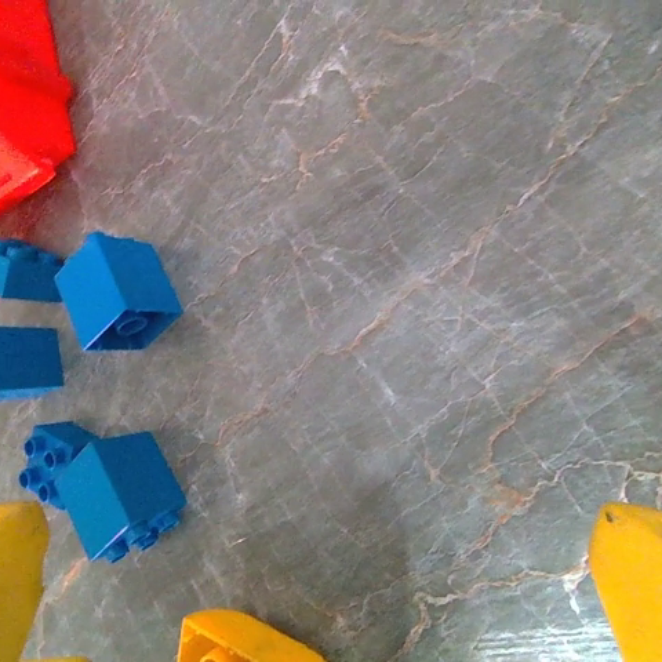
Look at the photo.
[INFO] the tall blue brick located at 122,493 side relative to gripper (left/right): Left
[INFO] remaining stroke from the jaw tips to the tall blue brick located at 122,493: 9.4 centimeters
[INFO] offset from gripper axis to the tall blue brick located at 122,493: 7.8 centimeters to the left / 8.0 centimeters down
